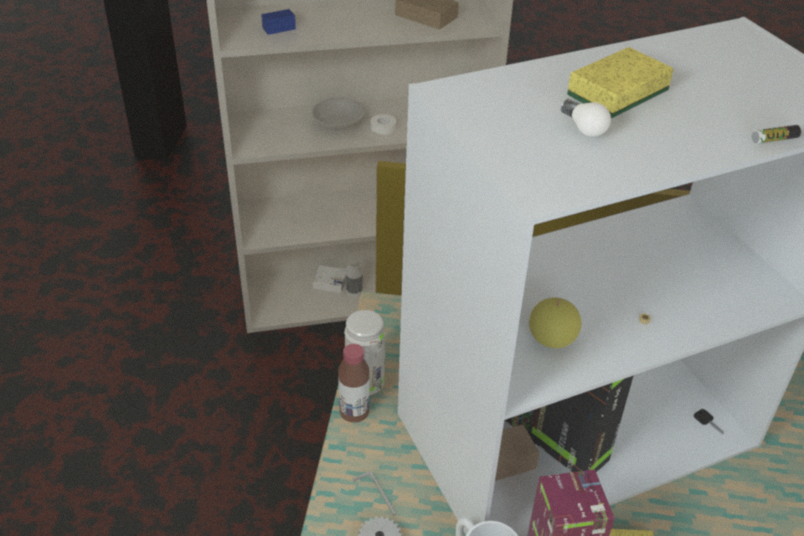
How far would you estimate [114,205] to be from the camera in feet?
9.771

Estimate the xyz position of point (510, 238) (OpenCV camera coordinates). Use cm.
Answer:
(10.6, -2.9, 88.9)

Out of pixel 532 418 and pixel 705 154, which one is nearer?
pixel 705 154

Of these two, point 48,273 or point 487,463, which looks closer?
point 487,463

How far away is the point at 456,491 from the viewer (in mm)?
1239

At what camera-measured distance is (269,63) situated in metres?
2.267

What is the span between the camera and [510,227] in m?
0.883

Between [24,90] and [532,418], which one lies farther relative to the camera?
[24,90]

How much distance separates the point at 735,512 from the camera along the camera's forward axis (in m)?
1.284

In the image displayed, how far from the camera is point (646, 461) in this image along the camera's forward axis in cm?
134.1

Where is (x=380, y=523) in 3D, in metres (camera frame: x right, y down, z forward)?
(-0.029, 0.346, 1.232)

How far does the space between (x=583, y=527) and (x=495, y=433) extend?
146mm

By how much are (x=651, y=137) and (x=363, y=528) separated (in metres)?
0.640

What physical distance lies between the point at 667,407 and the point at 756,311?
0.297 metres

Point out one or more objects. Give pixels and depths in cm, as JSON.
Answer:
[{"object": "hex key", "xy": [378, 488], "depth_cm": 129.4}, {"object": "battery", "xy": [776, 134], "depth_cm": 94.9}]

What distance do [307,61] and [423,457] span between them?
4.160 feet

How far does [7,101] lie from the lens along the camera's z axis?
345.1 centimetres

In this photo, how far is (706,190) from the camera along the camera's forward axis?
133.0 cm
